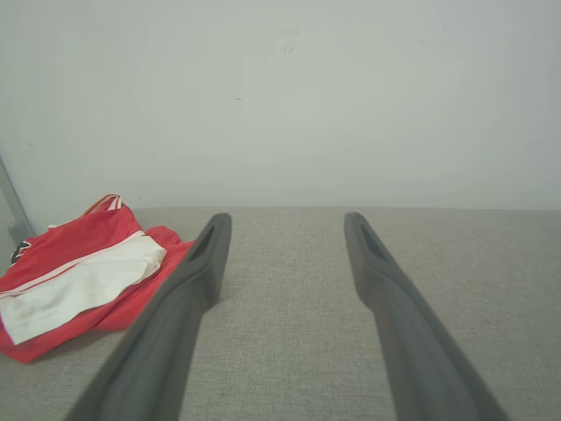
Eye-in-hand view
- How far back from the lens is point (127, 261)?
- I'd estimate 0.293 metres.
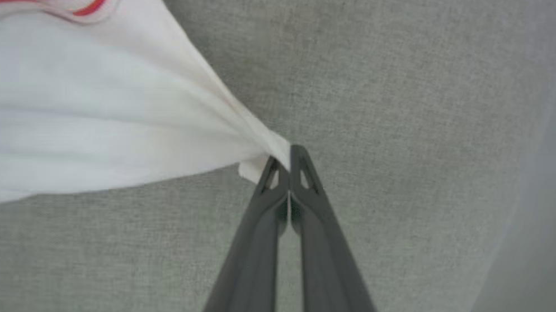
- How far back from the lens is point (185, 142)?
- I'd estimate 0.127 metres.
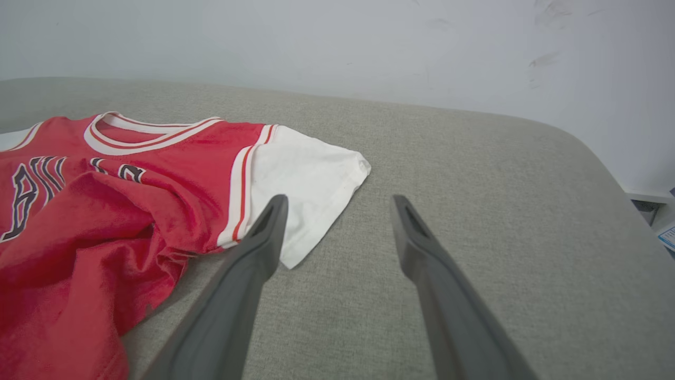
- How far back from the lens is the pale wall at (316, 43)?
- I'd estimate 0.505 metres.
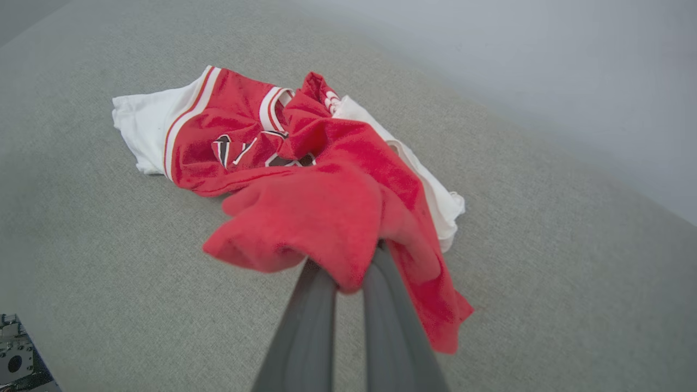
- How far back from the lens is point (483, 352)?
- I'd estimate 0.208 metres.
